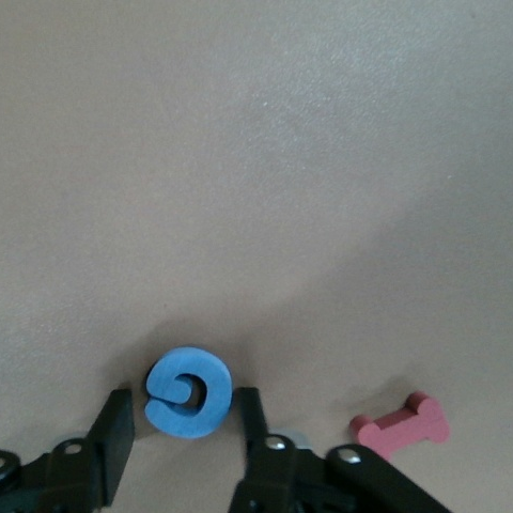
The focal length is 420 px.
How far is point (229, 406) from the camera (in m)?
0.148
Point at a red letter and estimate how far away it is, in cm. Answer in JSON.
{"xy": [402, 422], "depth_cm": 15.0}
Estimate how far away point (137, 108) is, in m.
0.152
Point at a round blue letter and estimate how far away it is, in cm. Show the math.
Pixel: (189, 392)
Endpoints: (189, 347), (189, 438)
Size in pixels = 438 - 347 = 91 px
Physical size ≈ 3.3 cm
Depth = focal length · physical size / size in pixels = 420 · 3.3 / 91 = 15.2 cm
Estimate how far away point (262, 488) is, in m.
0.089
